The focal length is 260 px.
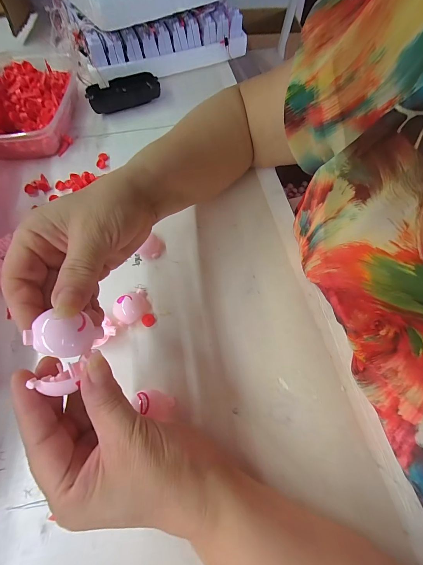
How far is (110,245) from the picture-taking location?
168 mm

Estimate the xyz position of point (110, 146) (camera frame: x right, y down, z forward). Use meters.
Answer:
(-0.149, -0.200, 0.384)

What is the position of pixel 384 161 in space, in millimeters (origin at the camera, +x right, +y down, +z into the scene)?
(126, -88, 193)

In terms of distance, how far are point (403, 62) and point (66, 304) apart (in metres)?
0.252

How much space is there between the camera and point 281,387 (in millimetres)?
235

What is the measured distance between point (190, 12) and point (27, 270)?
48.8 centimetres

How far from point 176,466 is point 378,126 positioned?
0.250m

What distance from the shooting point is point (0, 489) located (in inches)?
8.00

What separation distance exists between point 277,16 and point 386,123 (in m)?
1.869

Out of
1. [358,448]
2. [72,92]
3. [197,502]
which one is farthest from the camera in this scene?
[72,92]

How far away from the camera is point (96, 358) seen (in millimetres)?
149

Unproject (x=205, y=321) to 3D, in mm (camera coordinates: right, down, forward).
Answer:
(-6, 40, 266)

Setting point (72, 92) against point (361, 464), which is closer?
point (361, 464)

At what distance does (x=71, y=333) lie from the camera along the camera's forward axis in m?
0.152

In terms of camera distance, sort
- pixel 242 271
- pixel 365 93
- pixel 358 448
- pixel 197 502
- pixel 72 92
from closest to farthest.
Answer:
pixel 197 502, pixel 365 93, pixel 358 448, pixel 242 271, pixel 72 92

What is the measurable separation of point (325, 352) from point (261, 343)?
0.060m

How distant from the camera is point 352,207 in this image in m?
0.227

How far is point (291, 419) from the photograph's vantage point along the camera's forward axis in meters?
0.223

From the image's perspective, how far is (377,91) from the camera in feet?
0.607

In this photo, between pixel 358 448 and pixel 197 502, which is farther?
pixel 358 448

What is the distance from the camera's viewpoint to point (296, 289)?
276 millimetres

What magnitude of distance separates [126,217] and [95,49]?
1.279ft
